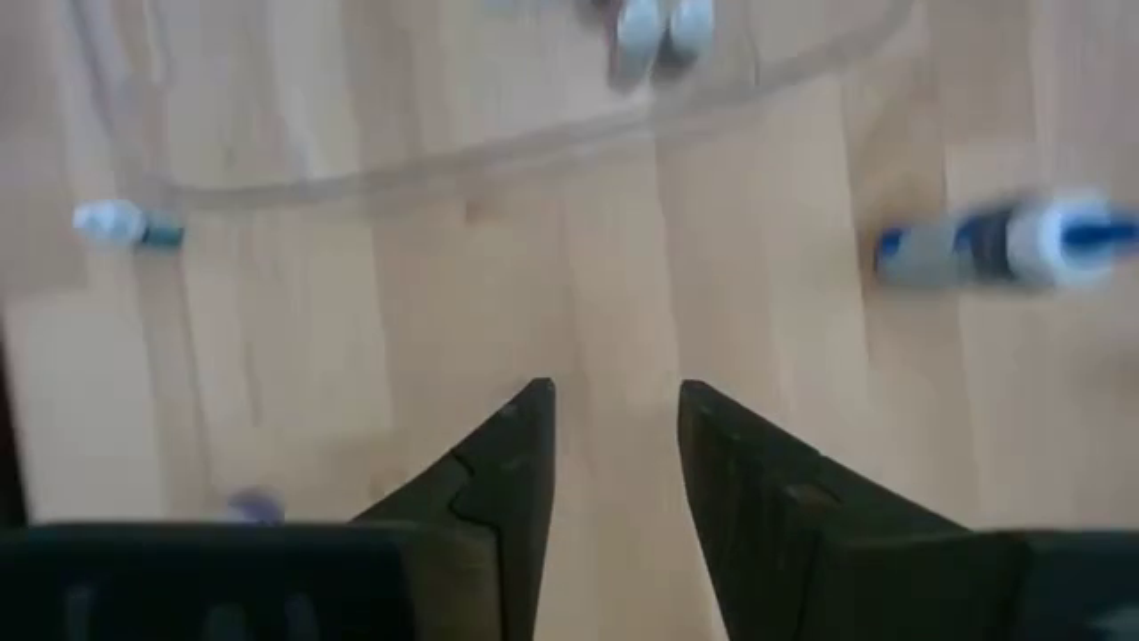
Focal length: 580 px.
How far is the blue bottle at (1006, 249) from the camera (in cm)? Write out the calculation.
Real size ~ 3.1 cm
Opposite edges: (1003, 198), (1009, 285)
Apparent size = sqrt((1009 - 1003)**2 + (285 - 198)**2) = 87 px
Depth = focal length * real size / apparent size = 580 * 3.1 / 87 = 20.7 cm
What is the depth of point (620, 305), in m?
0.271
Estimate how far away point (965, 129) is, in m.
0.271
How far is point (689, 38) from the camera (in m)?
0.252
